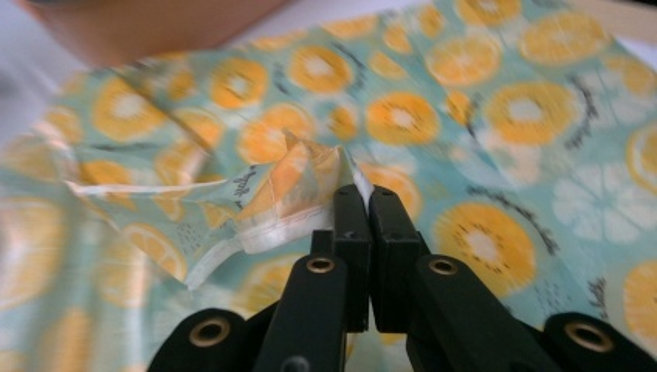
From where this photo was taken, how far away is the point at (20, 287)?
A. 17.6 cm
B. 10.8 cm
A. 17.6 cm
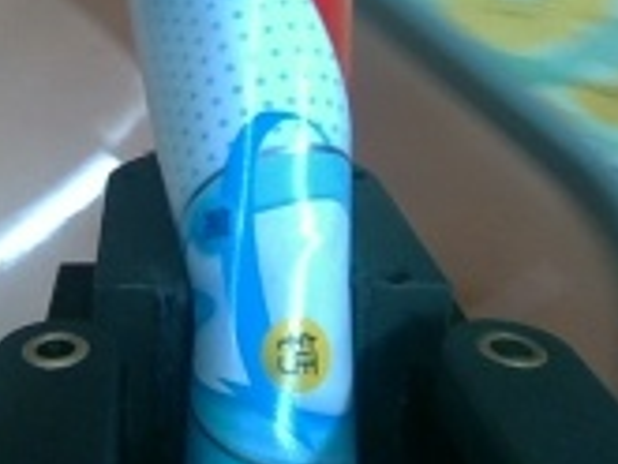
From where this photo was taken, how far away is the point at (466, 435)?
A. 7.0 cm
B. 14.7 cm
A. 7.0 cm
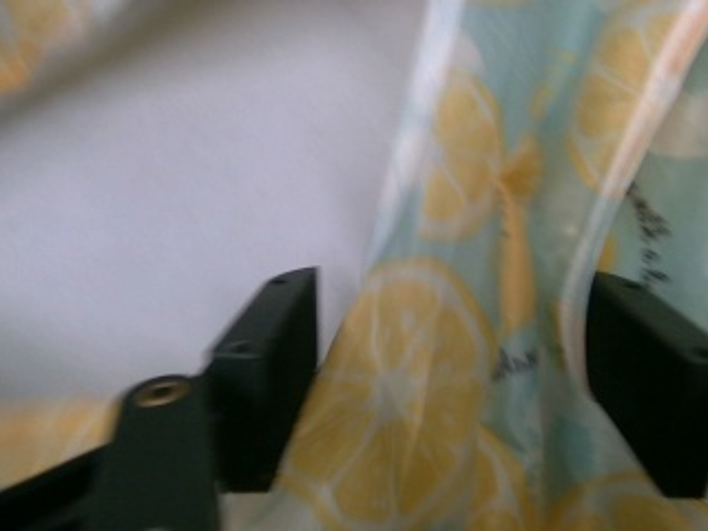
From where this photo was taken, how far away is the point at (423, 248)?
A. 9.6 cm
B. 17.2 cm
A. 9.6 cm
